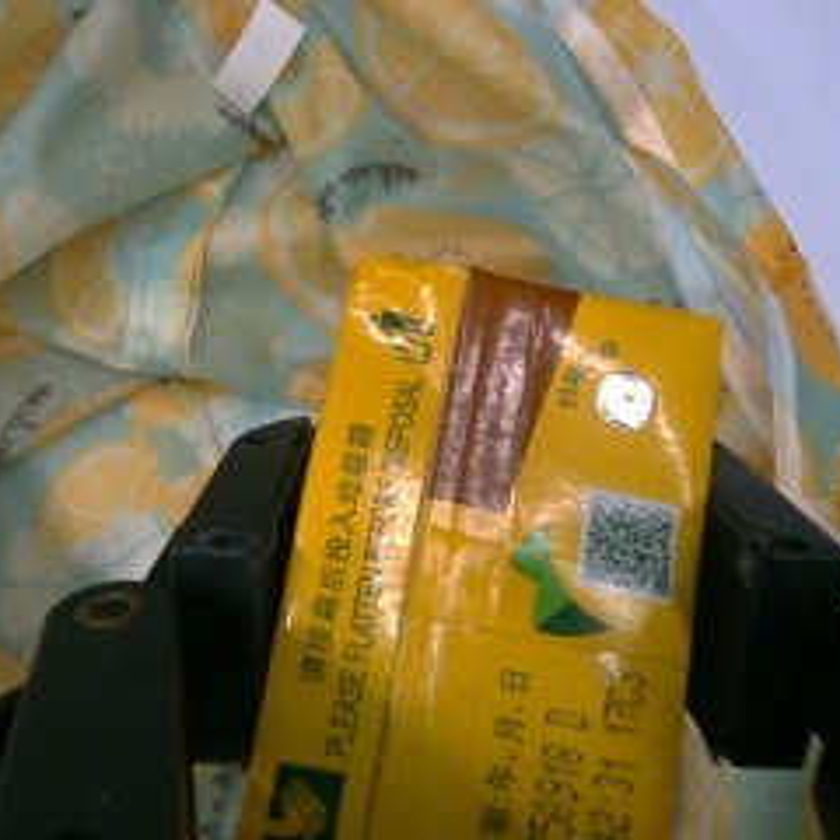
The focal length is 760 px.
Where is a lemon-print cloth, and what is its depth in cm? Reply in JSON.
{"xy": [5, 253], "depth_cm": 13.7}
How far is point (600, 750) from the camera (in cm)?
7.3
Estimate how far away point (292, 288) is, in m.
0.167
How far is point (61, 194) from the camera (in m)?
0.140
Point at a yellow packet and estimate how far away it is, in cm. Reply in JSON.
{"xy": [474, 705], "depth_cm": 7.4}
